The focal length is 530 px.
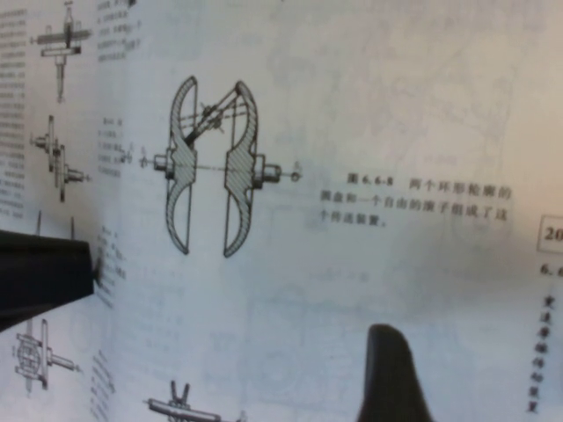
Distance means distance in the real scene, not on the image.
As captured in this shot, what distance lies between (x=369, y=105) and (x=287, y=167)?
0.104 ft

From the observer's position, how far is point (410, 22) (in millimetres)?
143

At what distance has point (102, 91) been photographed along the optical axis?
0.719 ft

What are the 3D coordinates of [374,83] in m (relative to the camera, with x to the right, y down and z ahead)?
(0.026, -0.039, 0.149)

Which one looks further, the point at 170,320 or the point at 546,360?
the point at 170,320

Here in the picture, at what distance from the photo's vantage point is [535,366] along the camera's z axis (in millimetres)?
135

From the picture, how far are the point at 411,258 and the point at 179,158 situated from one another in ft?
0.29

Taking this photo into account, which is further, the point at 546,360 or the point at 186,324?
the point at 186,324

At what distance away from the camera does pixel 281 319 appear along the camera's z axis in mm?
168

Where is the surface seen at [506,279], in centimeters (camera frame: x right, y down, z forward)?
(5.7, 1.4, 13.6)

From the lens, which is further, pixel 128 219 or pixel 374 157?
pixel 128 219

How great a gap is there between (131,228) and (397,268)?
0.351ft

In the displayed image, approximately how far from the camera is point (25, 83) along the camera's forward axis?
0.26 meters

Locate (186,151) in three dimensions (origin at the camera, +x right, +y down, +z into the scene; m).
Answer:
(-0.033, -0.025, 0.188)

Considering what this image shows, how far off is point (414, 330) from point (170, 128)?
0.358 ft

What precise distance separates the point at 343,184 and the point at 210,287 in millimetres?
61

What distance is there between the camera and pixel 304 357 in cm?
16.5

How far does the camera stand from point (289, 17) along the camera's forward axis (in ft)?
0.53

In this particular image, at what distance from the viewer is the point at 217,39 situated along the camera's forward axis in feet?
0.58

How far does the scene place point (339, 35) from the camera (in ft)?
0.50

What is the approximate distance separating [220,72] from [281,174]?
42 millimetres
